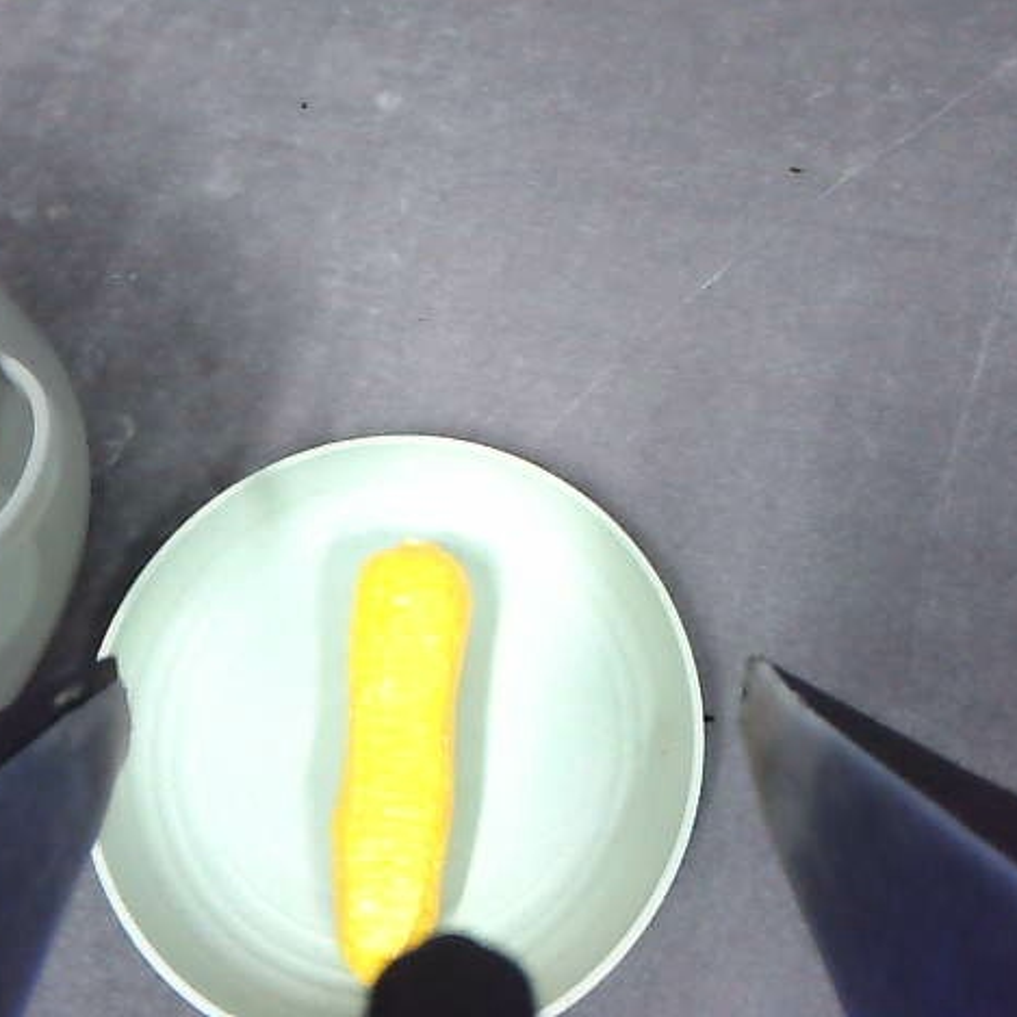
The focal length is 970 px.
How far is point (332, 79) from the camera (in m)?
0.47
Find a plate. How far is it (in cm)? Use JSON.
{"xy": [593, 627], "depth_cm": 34.0}
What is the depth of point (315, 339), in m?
0.41
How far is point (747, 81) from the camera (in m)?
0.45
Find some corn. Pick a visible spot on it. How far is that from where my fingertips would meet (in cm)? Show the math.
Where the fingertips would meet: pixel (434, 682), depth ≈ 13.4 cm
Corn: pixel (400, 738), depth ≈ 29.8 cm
Ahead = object depth - fingertip depth = 29.8 - 13.4 = 16.4 cm
Right of the fingertips ≈ -1.1 cm
Down from the fingertips ≈ 4.9 cm
Distance = √(ahead² + right² + down²) = √(16.4² + (-1.1)² + 4.9²) = 17.2 cm
